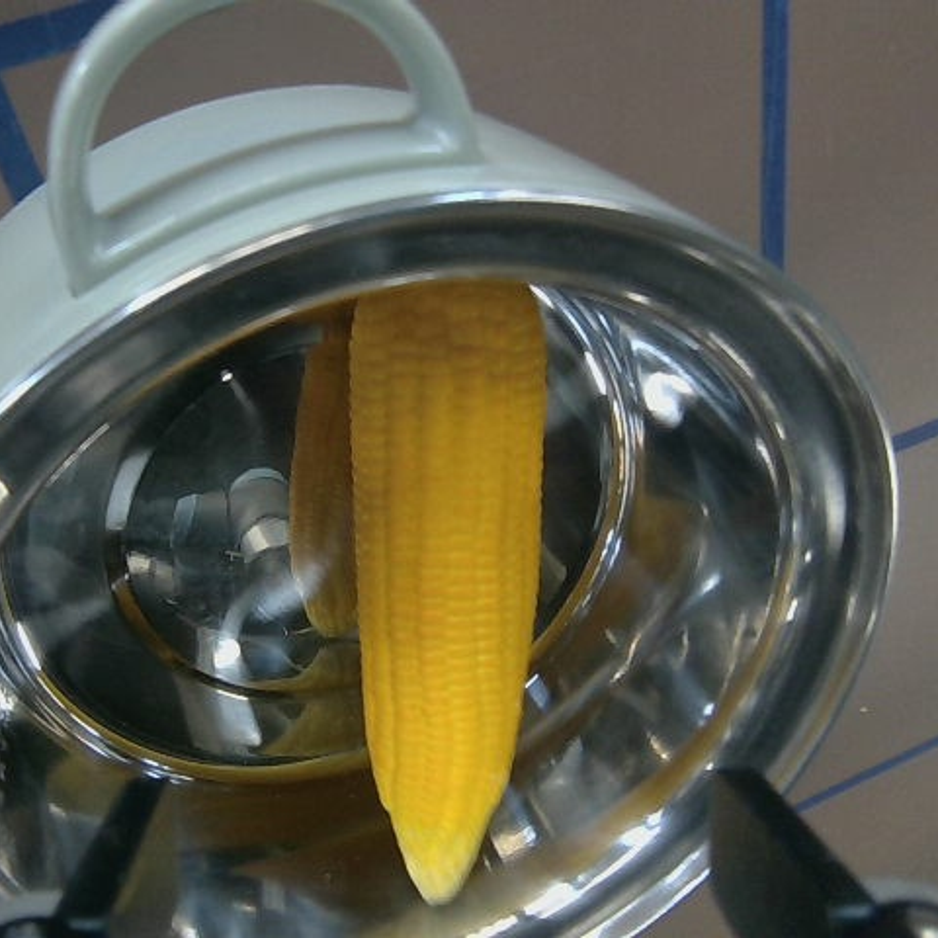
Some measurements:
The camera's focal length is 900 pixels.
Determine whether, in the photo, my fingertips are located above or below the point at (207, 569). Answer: The fingertips appear below the point at (207, 569) in the photo.
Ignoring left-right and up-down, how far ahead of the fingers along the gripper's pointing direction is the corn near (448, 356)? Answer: 0.037 meters along the approach axis.
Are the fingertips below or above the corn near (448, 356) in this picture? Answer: In the picture, the fingertips are below the corn near (448, 356).
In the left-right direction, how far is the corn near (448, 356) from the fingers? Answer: I'd say 0.005 meters to the right.
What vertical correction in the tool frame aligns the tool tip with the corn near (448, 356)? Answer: Target offset 0.078 meters up.
